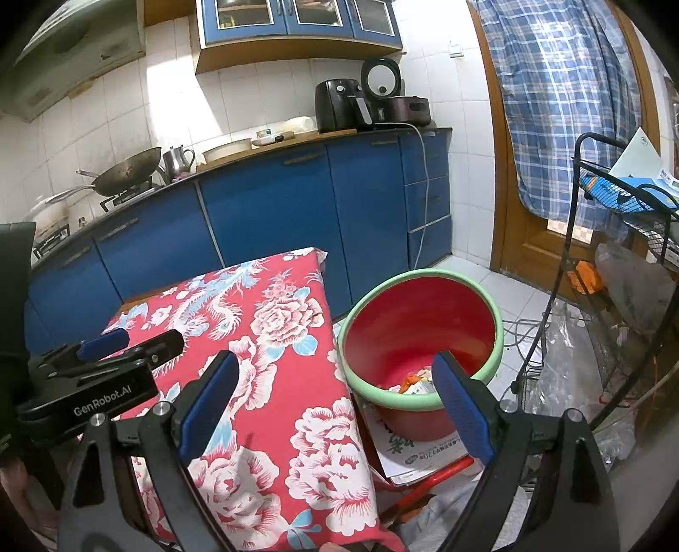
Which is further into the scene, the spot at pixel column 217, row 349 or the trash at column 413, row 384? The trash at column 413, row 384
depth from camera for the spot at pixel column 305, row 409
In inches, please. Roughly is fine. 10in
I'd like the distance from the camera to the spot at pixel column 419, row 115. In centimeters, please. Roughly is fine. 104cm
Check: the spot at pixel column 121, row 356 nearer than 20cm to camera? Yes
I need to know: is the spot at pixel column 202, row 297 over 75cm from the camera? No
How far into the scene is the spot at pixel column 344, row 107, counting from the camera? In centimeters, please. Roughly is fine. 101cm
